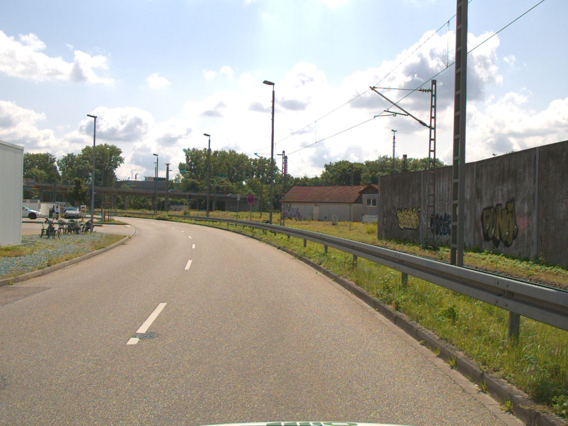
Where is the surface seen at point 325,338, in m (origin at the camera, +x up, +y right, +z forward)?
(-1.45, 0.49, 6.92)

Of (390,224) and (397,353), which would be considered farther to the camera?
(390,224)

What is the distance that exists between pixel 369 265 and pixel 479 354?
29.1ft

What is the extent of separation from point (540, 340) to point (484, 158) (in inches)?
831

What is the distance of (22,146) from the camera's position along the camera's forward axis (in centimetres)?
2012

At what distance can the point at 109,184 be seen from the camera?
61.6 metres

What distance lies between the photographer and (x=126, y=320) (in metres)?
8.06

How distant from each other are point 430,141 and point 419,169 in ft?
19.1

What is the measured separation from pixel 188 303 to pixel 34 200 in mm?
76871

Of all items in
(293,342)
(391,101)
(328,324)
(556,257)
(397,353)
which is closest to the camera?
(397,353)

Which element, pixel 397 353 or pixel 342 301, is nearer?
pixel 397 353

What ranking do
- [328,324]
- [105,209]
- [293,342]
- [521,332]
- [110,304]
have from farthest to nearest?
[105,209]
[110,304]
[328,324]
[293,342]
[521,332]

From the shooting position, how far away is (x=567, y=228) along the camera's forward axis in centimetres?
1897

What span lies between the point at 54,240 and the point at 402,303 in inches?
785

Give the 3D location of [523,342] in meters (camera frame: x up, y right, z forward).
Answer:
(-1.15, 2.23, 5.36)

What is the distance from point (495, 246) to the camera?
2462 centimetres

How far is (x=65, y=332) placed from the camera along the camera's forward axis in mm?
7205

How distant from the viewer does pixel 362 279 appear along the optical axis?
1115 centimetres

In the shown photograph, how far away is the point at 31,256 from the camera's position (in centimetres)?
1668

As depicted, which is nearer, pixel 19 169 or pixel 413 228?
pixel 19 169

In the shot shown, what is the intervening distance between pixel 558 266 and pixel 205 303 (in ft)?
44.2

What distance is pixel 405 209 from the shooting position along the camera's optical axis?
3456 cm

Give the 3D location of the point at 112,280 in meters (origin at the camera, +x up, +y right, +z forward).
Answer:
(-1.44, -3.88, 12.91)
